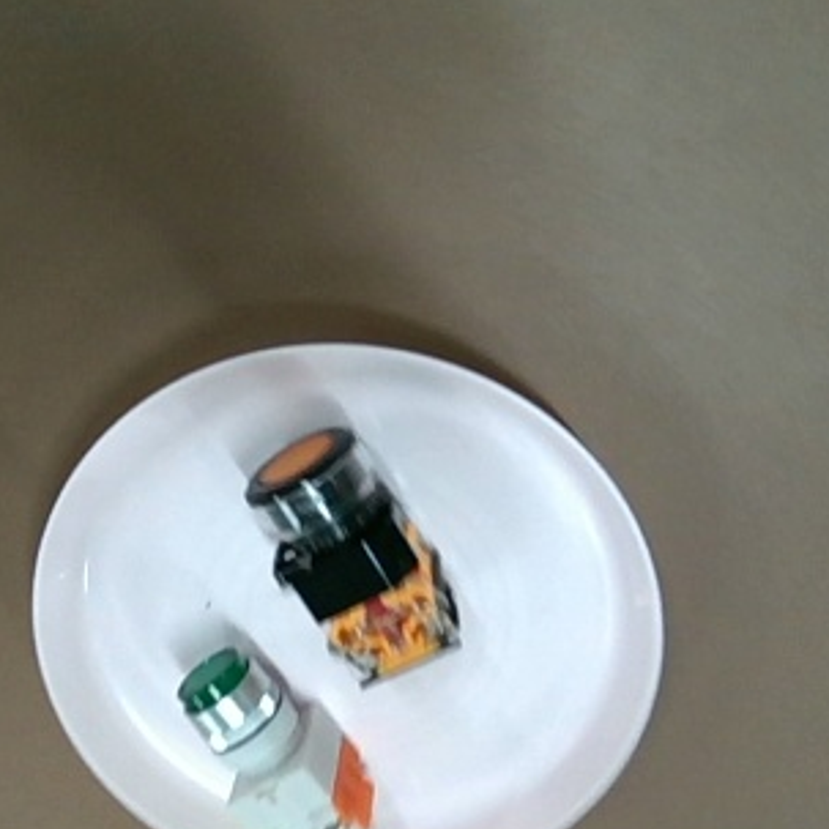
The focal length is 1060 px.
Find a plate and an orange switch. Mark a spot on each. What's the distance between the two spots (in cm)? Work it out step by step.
Plate: pixel (554, 589), depth ≈ 30.7 cm
Orange switch: pixel (343, 556), depth ≈ 28.4 cm
Offset in the image plane ≈ 6.3 cm
Depth offset = 30.7 − 28.4 = 2.3 cm
Straight-line distance = √(offset in the image plane² + depth offset²) = √(6.3² + 2.3²) = 6.7 cm
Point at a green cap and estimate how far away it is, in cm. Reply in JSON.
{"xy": [258, 737], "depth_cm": 31.5}
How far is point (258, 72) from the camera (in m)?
0.264
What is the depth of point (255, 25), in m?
0.259
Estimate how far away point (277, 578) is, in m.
0.291
